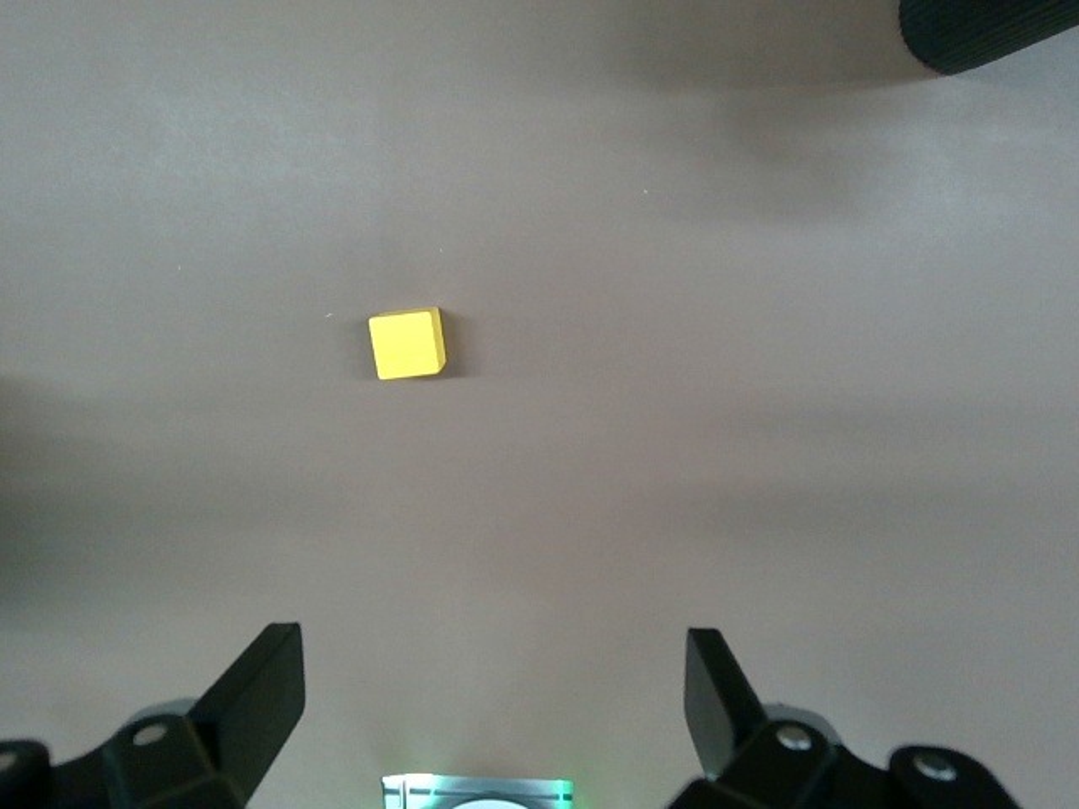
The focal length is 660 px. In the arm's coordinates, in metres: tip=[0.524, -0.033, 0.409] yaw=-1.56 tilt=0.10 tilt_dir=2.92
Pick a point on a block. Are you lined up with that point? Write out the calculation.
Block: at (408, 344)
Where the gripper would land: (537, 375)
Error right in the picture ≈ -0.101 m
Error up in the picture ≈ 0.033 m
Picture right, in the arm's axes = (cos(yaw), sin(yaw)) = (cos(-1.56), sin(-1.56)) = (0.011, -1.000)
Picture up, in the arm's axes = (-sin(yaw), cos(yaw)) = (1.000, 0.011)
Move = error right × picture right + error up × picture up = -0.101 × (0.011, -1.000) + 0.033 × (1.000, 0.011) = (0.032, 0.101) m
Target = tip + move = (0.524, -0.033) + (0.032, 0.101) = (0.556, 0.068) m
Length of the move = √(0.032² + 0.101²) = 0.106 m
Lined up (within 0.02 m)? 0.106 ≥ 0.02, so no
